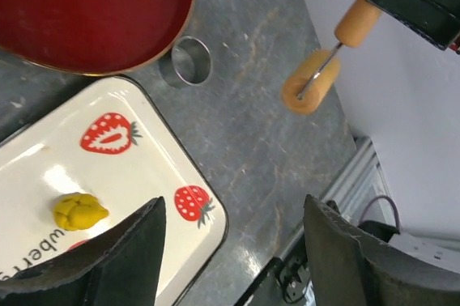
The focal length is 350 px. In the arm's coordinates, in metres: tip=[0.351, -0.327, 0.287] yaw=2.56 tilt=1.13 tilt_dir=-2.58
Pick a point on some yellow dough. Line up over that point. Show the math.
Yellow dough: pixel (80, 212)
Going straight down, the gripper lands at: (60, 195)
Error right in the picture ≈ 0.010 m
Error up in the picture ≈ -0.016 m
Picture right, in the arm's axes = (cos(yaw), sin(yaw)) = (cos(2.56), sin(2.56)) = (-0.836, 0.549)
Picture up, in the arm's axes = (-sin(yaw), cos(yaw)) = (-0.549, -0.836)
Move = error right × picture right + error up × picture up = 0.010 × (-0.836, 0.549) + (-0.016) × (-0.549, -0.836) = (0.000, 0.019) m
New position = tip + move = (0.351, -0.327) + (0.000, 0.019) = (0.351, -0.308) m
Distance to move = √(0.000² + 0.019²) = 0.019 m
Lined up before the move (within 0.02 m)? 0.019 < 0.02, so yes
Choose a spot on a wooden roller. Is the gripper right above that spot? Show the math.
Wooden roller: pixel (306, 87)
Going straight down, the gripper lands at: (60, 195)
Error right in the picture ≈ 0.166 m
Error up in the picture ≈ 0.102 m
Picture right, in the arm's axes = (cos(yaw), sin(yaw)) = (cos(2.56), sin(2.56)) = (-0.836, 0.549)
Picture up, in the arm's axes = (-sin(yaw), cos(yaw)) = (-0.549, -0.836)
Move = error right × picture right + error up × picture up = 0.166 × (-0.836, 0.549) + 0.102 × (-0.549, -0.836) = (-0.195, 0.006) m
New position = tip + move = (0.351, -0.327) + (-0.195, 0.006) = (0.156, -0.321) m
Distance to move = √((-0.195)² + 0.006²) = 0.195 m
Lined up (within 0.02 m)? 0.195 ≥ 0.02, so no
